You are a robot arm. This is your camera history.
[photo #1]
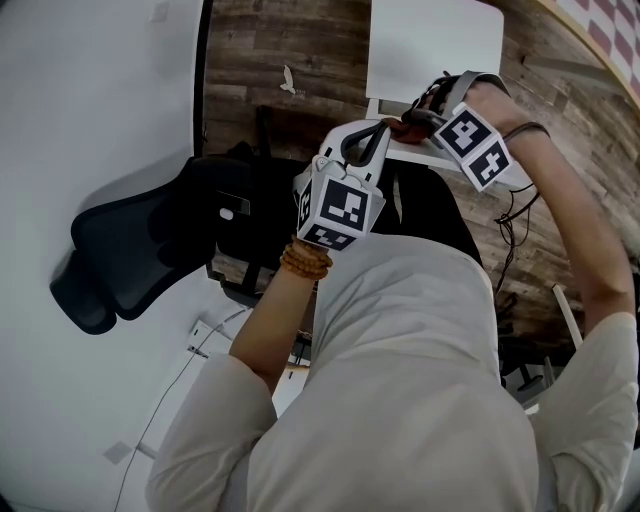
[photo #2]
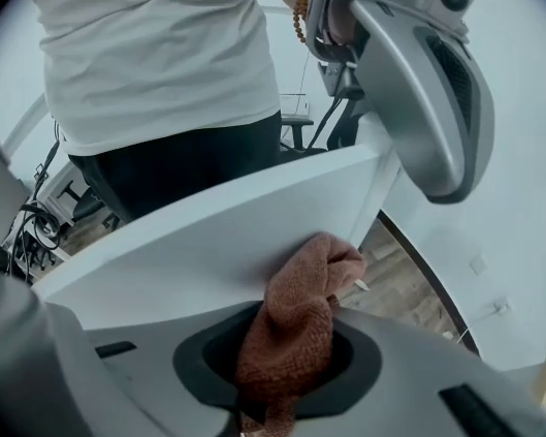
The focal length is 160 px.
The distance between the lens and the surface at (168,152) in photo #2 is 16.3 centimeters.
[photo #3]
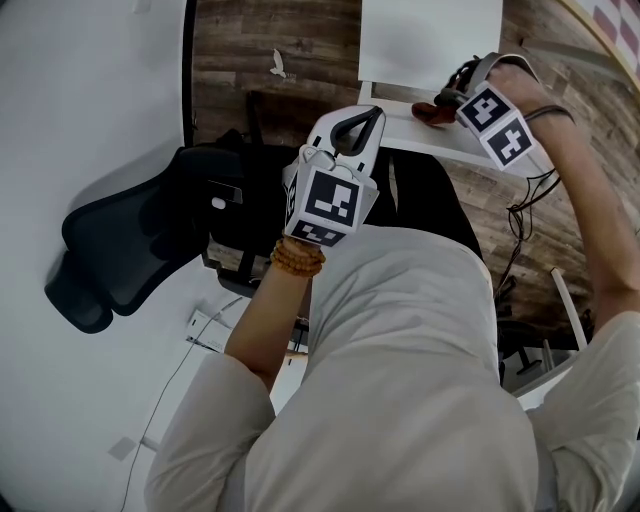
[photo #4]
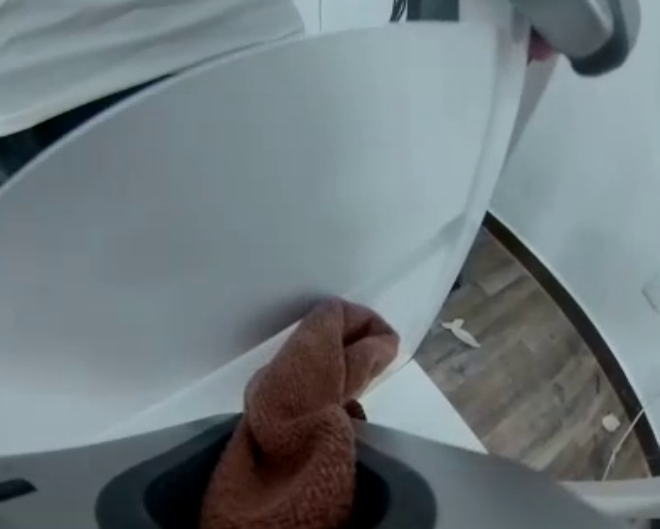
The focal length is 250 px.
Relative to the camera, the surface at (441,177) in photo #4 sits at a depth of 11.1 centimeters.
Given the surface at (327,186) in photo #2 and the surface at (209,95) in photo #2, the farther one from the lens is the surface at (209,95) in photo #2.
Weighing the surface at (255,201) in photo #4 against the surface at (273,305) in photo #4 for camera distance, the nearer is the surface at (255,201) in photo #4.
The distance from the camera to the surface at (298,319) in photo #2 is 7.1 centimeters.
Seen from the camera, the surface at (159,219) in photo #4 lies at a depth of 5.2 centimeters.
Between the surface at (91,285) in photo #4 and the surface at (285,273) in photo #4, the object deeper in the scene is the surface at (285,273) in photo #4.
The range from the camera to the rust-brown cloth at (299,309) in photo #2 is 7.6 centimeters.
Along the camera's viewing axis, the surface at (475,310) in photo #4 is 85.7 centimeters out.
